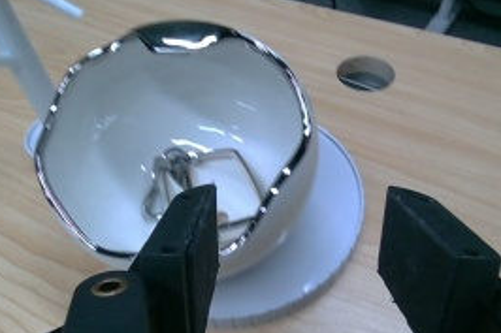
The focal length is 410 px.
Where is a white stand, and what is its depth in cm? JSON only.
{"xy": [16, 57], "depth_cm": 24.7}
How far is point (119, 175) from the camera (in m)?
0.245
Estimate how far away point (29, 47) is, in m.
0.252
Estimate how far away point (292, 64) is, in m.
0.365
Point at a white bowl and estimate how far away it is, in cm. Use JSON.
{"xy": [179, 113], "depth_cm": 25.1}
